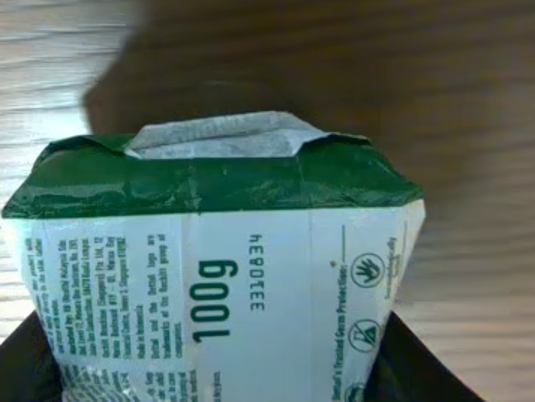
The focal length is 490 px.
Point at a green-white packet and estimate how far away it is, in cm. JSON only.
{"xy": [213, 234], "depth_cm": 6.4}
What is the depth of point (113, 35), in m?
0.080
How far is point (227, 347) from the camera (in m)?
0.070
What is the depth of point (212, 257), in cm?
6.5
